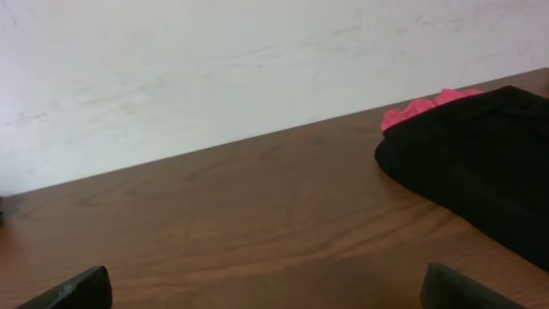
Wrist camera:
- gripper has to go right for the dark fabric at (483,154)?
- Yep.
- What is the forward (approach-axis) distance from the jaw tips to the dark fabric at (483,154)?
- 11 in.
